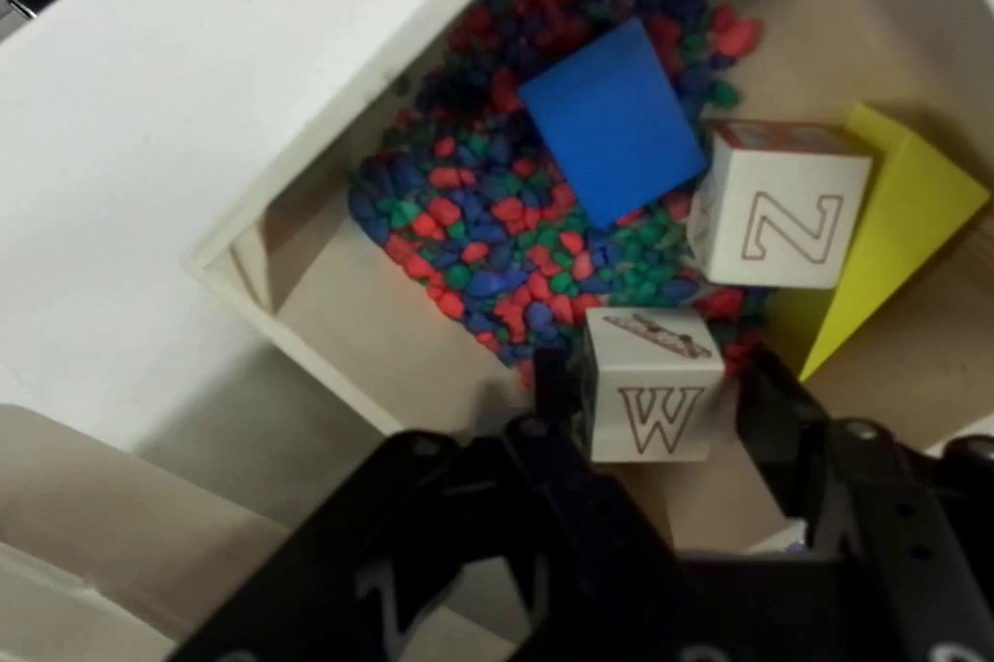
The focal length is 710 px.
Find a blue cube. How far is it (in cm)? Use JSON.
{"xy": [602, 101], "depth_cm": 15.0}
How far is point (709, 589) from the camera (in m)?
0.088
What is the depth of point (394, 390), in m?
0.151
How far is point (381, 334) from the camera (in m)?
0.161
